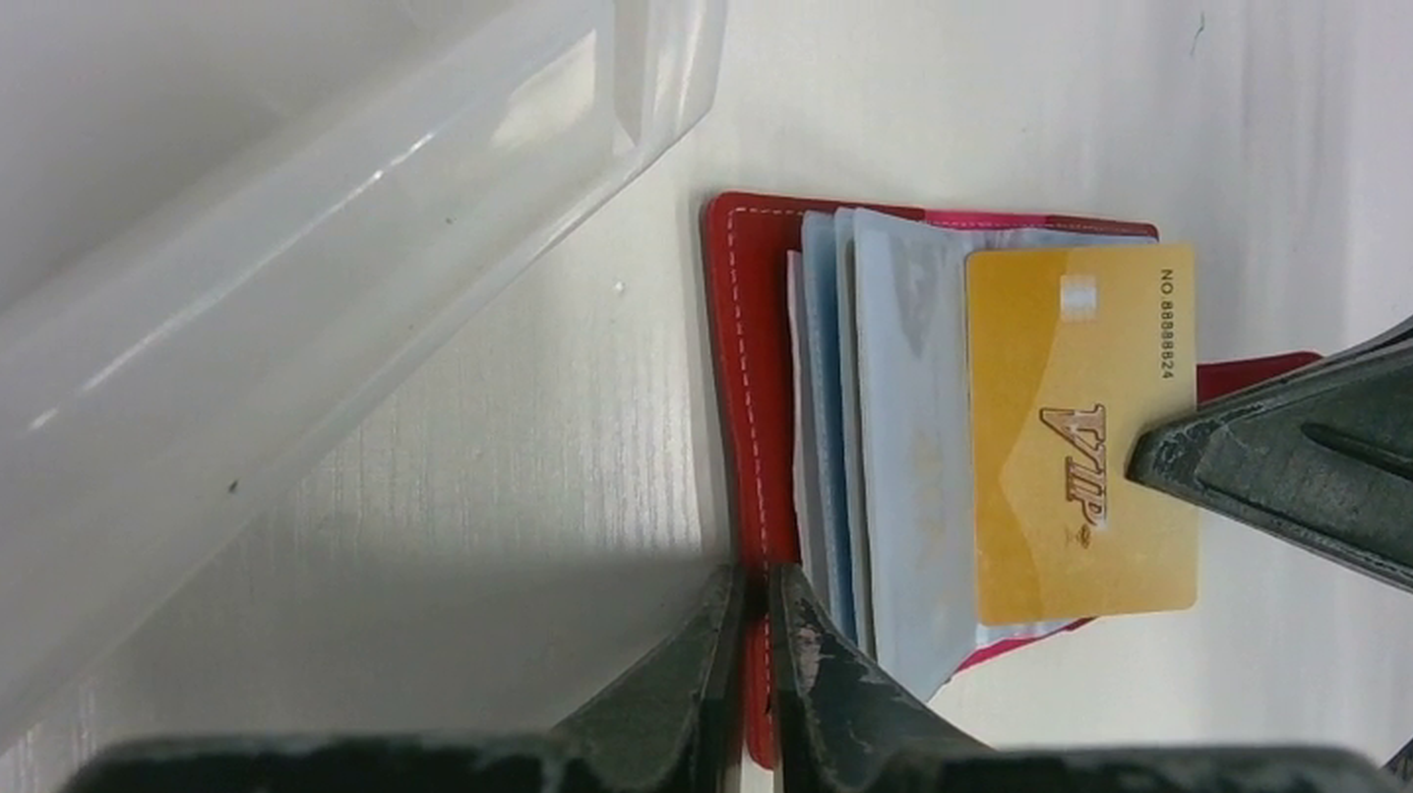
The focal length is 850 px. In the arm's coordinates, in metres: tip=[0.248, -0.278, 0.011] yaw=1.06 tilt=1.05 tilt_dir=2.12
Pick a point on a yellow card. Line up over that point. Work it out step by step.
Yellow card: at (1081, 313)
Spot straight below the gripper: (739, 578)
Error right in the image ≈ 0.080 m
Error up in the image ≈ 0.052 m
Image right, in the arm's axes = (cos(yaw), sin(yaw)) = (cos(1.06), sin(1.06)) = (0.489, 0.872)
Image up, in the arm's axes = (-sin(yaw), cos(yaw)) = (-0.872, 0.489)
Move = error right × image right + error up × image up = 0.080 × (0.489, 0.872) + 0.052 × (-0.872, 0.489) = (-0.006, 0.095) m
New position = tip + move = (0.248, -0.278) + (-0.006, 0.095) = (0.242, -0.183) m
Distance to move = √((-0.006)² + 0.095²) = 0.095 m
Lined up to begin with (within 0.02 m)? 0.095 ≥ 0.02, so no
